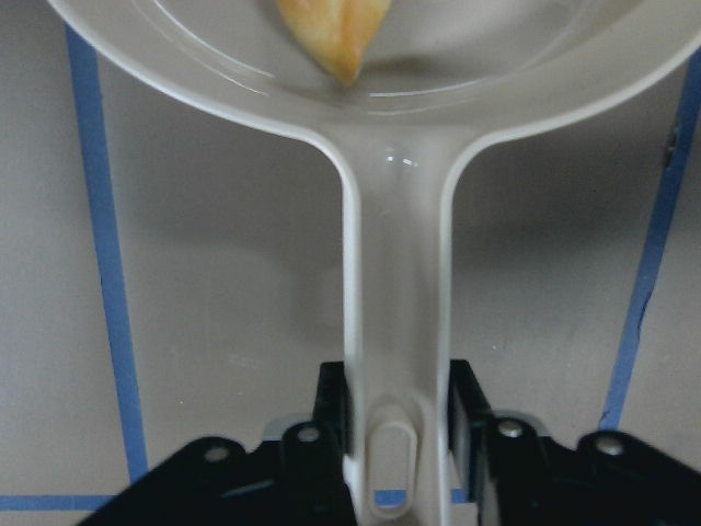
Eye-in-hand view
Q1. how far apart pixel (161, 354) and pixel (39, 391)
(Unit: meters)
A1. Roughly 0.060 m.

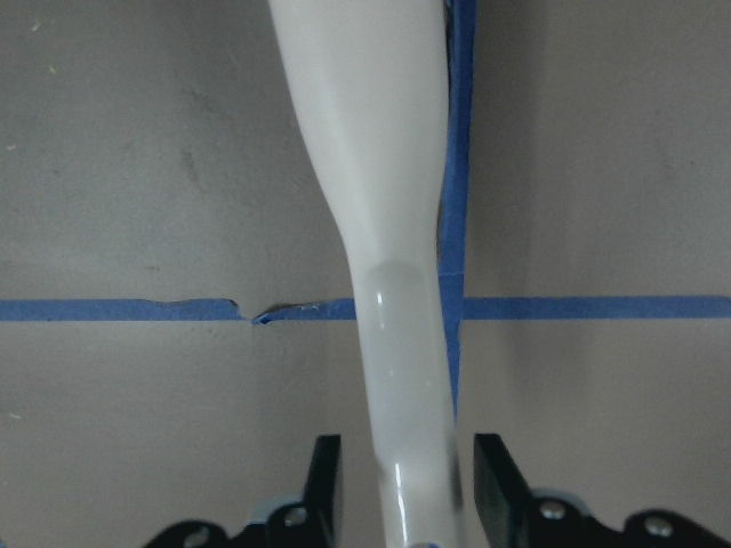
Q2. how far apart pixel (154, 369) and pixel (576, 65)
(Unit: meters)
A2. Roughly 0.199 m.

